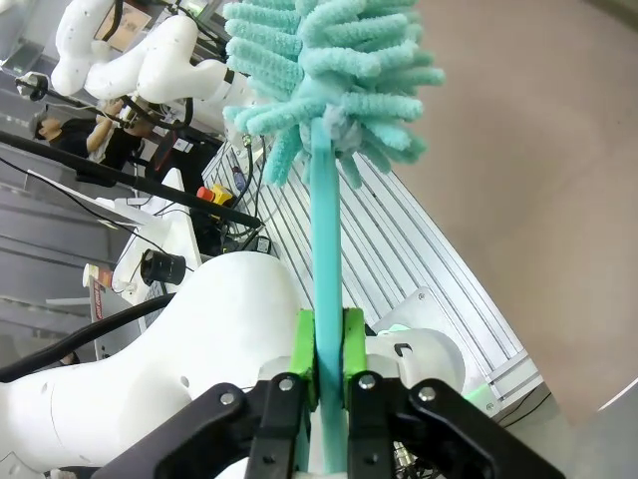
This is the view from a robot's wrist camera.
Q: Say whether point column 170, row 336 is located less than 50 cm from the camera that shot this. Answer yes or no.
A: yes
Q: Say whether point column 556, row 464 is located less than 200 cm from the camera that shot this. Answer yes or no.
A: yes
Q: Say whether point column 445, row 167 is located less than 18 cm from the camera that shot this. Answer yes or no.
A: no
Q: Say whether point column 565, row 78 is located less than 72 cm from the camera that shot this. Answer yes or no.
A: yes
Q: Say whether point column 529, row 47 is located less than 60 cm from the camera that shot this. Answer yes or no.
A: yes
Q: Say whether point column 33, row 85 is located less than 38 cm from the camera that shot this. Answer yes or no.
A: no
